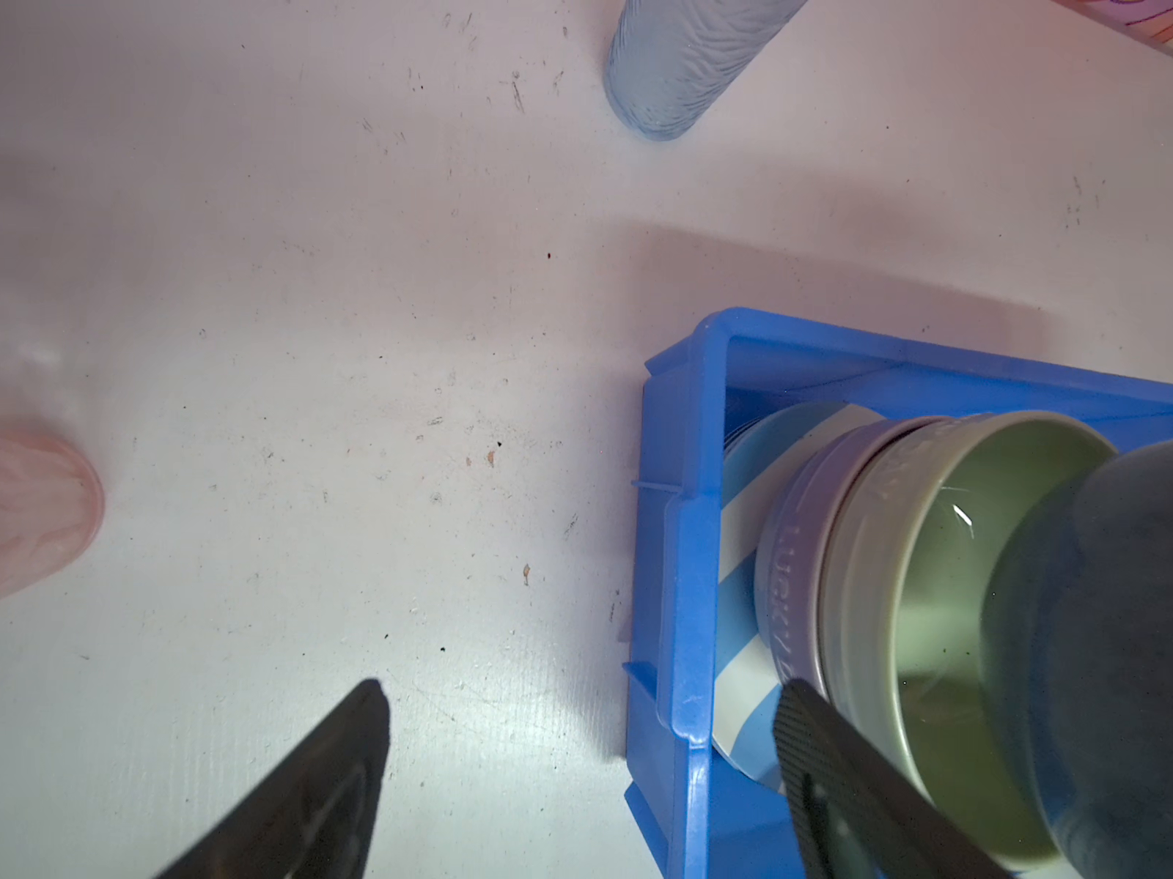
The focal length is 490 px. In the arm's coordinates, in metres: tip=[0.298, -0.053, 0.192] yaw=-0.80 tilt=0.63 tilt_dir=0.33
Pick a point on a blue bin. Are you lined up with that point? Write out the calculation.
Blue bin: pixel (757, 361)
Spot straight below the gripper: (478, 564)
Error right in the picture ≈ 0.127 m
Error up in the picture ≈ 0.098 m
Picture right, in the arm's axes = (cos(yaw), sin(yaw)) = (cos(-0.80), sin(-0.80)) = (0.697, -0.717)
Picture up, in the arm's axes = (-sin(yaw), cos(yaw)) = (0.717, 0.697)
Move = error right × picture right + error up × picture up = 0.127 × (0.697, -0.717) + 0.098 × (0.717, 0.697) = (0.159, -0.023) m
New position = tip + move = (0.298, -0.053) + (0.159, -0.023) = (0.457, -0.076) m
Distance to move = √(0.159² + (-0.023)²) = 0.161 m
Lined up (within 0.02 m)? 0.161 ≥ 0.02, so no
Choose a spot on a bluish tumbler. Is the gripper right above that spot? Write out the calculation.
Bluish tumbler: pixel (684, 47)
Spot straight below the gripper: (478, 564)
Error right in the picture ≈ 0.086 m
Error up in the picture ≈ 0.241 m
Picture right, in the arm's axes = (cos(yaw), sin(yaw)) = (cos(-0.80), sin(-0.80)) = (0.697, -0.717)
Picture up, in the arm's axes = (-sin(yaw), cos(yaw)) = (0.717, 0.697)
Move = error right × picture right + error up × picture up = 0.086 × (0.697, -0.717) + 0.241 × (0.717, 0.697) = (0.233, 0.106) m
New position = tip + move = (0.298, -0.053) + (0.233, 0.106) = (0.531, 0.053) m
Distance to move = √(0.233² + 0.106²) = 0.256 m
Lined up (within 0.02 m)? 0.256 ≥ 0.02, so no
